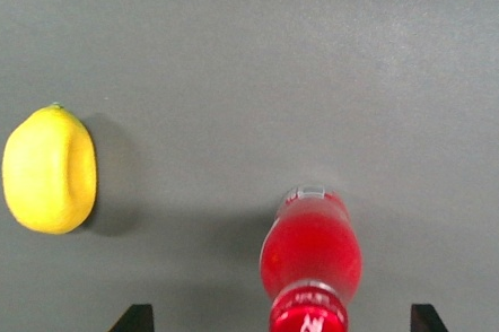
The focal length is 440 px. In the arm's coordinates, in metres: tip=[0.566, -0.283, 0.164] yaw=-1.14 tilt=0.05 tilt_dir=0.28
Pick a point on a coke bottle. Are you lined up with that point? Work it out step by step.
Coke bottle: at (309, 263)
Where the gripper would land: (276, 312)
Error right in the picture: about 0.013 m
Error up in the picture: about 0.013 m
Picture right, in the arm's axes = (cos(yaw), sin(yaw)) = (cos(-1.14), sin(-1.14)) = (0.418, -0.909)
Picture up, in the arm's axes = (-sin(yaw), cos(yaw)) = (0.909, 0.418)
Move = error right * picture right + error up * picture up = 0.013 * (0.418, -0.909) + 0.013 * (0.909, 0.418) = (0.017, -0.006) m
Target = tip + move = (0.566, -0.283) + (0.017, -0.006) = (0.583, -0.289) m
Length of the move = sqrt(0.017^2 + (-0.006)^2) = 0.018 m
Lined up (within 0.02 m)? 0.018 < 0.02, so yes
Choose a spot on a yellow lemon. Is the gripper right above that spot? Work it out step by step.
Yellow lemon: at (50, 172)
Where the gripper would land: (276, 312)
Error right in the picture: about -0.147 m
Error up in the picture: about 0.042 m
Picture right, in the arm's axes = (cos(yaw), sin(yaw)) = (cos(-1.14), sin(-1.14)) = (0.418, -0.909)
Picture up, in the arm's axes = (-sin(yaw), cos(yaw)) = (0.909, 0.418)
Move = error right * picture right + error up * picture up = -0.147 * (0.418, -0.909) + 0.042 * (0.909, 0.418) = (-0.023, 0.151) m
Target = tip + move = (0.566, -0.283) + (-0.023, 0.151) = (0.543, -0.132) m
Length of the move = sqrt((-0.023)^2 + 0.151^2) = 0.153 m
Lined up (within 0.02 m)? 0.153 >= 0.02, so no
